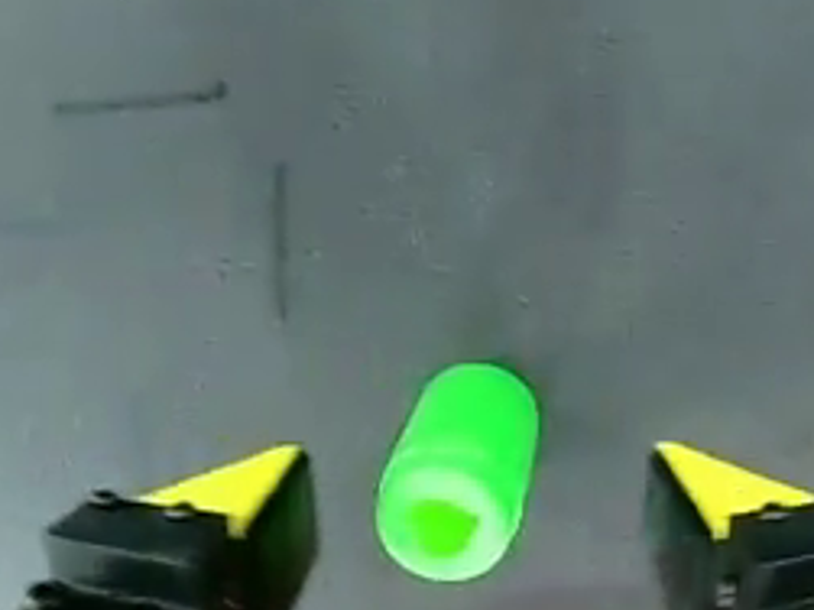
[request] the green cylinder near column 452, row 494 how wide
[millimetres] No need to be exact. Write numbers in words.
[reply] twenty-three millimetres
